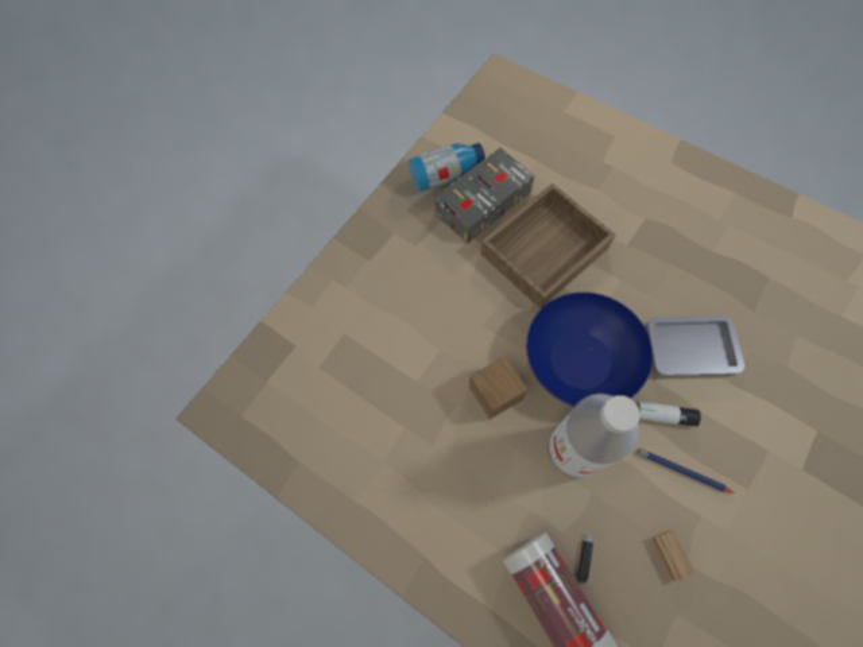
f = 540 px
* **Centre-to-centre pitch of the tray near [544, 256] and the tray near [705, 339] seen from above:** 22.5 centimeters
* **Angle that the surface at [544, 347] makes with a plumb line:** 54°
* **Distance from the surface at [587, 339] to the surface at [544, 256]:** 12.8 centimeters
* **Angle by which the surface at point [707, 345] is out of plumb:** 90°
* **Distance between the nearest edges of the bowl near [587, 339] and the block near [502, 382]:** 1.7 centimeters
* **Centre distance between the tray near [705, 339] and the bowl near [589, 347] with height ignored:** 13.9 centimeters
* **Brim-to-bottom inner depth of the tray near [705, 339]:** 1.1 centimeters
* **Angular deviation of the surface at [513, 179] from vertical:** 89°
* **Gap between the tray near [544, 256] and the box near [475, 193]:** 2.3 centimeters
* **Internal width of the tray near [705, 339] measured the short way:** 6.1 centimeters
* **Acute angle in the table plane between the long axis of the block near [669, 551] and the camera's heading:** 15°
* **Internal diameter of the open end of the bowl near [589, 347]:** 14.6 centimeters
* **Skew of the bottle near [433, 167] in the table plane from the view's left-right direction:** 22°
